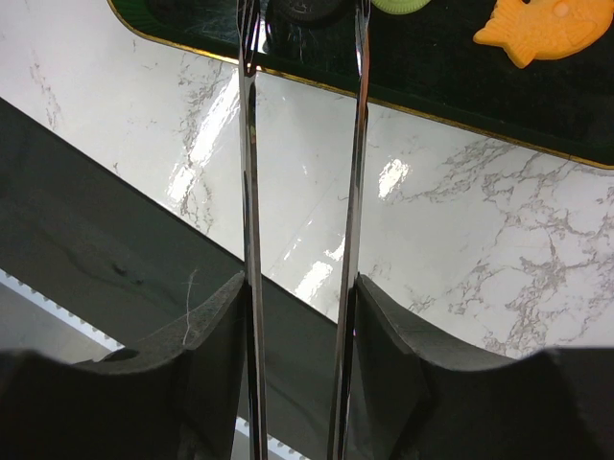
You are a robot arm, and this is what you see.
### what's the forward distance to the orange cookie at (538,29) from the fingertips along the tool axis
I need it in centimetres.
11.6 centimetres

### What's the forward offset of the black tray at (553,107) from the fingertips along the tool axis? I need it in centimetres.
10.7 centimetres

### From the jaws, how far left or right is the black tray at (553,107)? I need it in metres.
Right by 0.143 metres

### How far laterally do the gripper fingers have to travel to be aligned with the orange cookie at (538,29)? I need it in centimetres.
Right by 12.0 centimetres

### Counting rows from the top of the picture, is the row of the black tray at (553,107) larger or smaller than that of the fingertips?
Smaller

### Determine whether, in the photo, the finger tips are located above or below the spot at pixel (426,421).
Above

